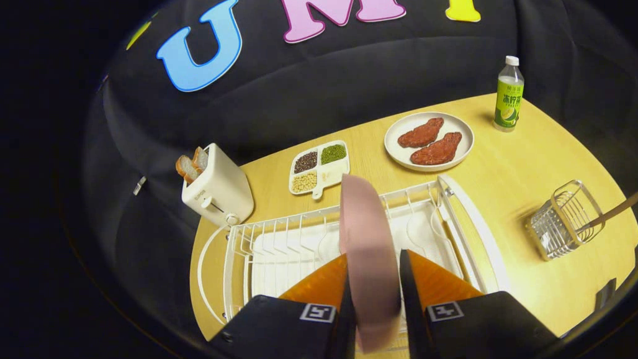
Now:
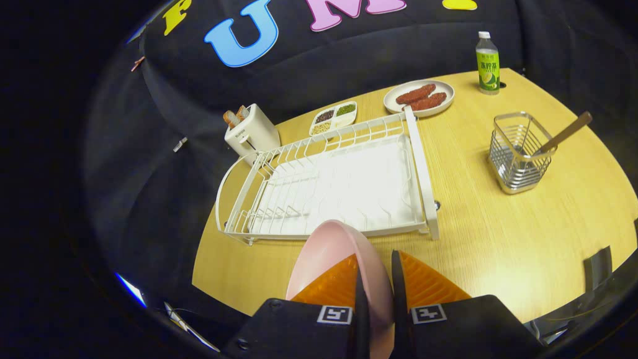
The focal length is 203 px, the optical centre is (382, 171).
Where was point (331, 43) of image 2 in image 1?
[310, 59]
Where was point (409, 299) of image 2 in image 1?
on the gripper
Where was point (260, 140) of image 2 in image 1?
[226, 199]
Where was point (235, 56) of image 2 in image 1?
[189, 77]
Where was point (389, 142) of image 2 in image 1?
[407, 213]
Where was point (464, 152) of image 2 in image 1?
[500, 218]
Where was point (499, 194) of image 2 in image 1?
[539, 262]
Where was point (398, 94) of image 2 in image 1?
[400, 133]
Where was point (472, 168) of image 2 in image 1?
[511, 237]
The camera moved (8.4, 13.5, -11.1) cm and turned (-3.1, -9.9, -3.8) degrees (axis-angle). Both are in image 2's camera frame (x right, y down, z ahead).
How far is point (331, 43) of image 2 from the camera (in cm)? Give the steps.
Same point in image 1: (310, 59)
Lens distortion: too large to triangulate
Estimated depth ~ 56.0 cm
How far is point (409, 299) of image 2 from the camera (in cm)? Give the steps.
Same point in image 1: it moves with the camera, so can't triangulate
Estimated depth ~ 8.1 cm
